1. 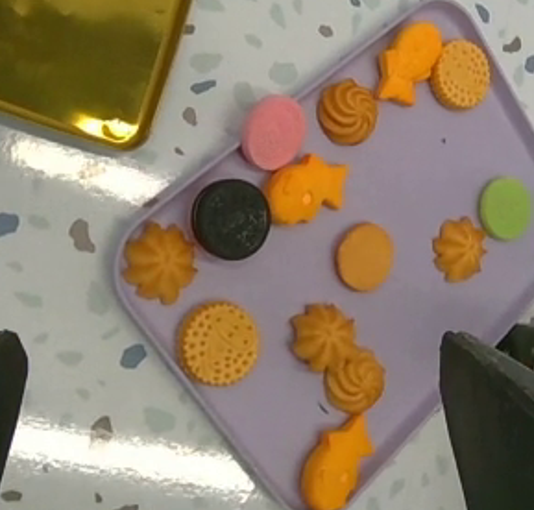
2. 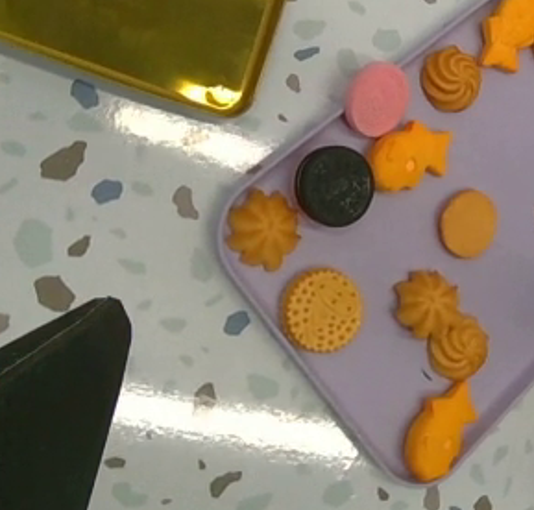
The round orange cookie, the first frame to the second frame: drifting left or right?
Right.
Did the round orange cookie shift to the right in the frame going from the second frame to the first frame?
No.
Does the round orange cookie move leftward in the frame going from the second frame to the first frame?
Yes.
